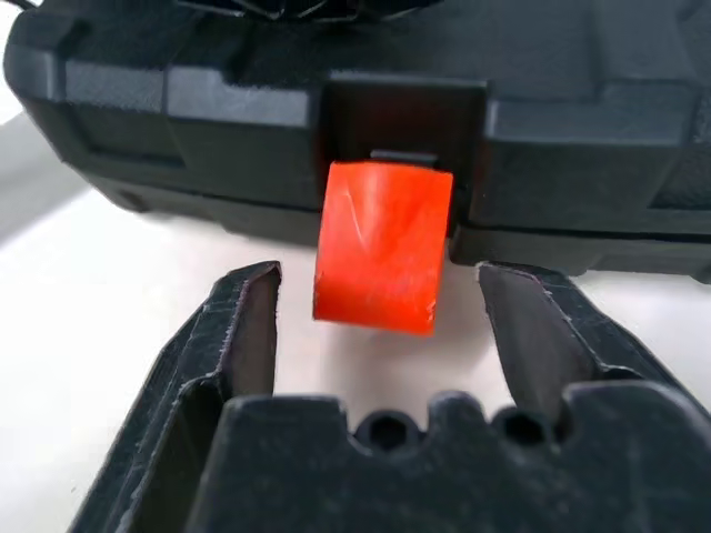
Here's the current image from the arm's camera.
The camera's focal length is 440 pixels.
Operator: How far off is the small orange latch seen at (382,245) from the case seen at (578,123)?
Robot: about 4.5cm
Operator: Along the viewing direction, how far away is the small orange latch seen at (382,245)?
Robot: about 9.3cm
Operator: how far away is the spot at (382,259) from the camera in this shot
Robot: about 9.4cm
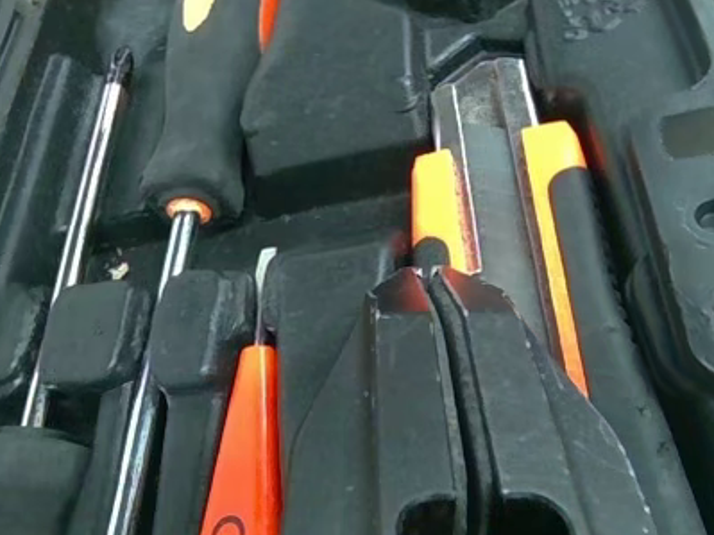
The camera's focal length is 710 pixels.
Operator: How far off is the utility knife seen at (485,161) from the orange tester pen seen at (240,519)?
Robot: about 6.7cm
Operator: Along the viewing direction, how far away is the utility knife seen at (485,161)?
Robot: about 11.8cm
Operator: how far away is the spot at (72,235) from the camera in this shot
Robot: about 14.2cm
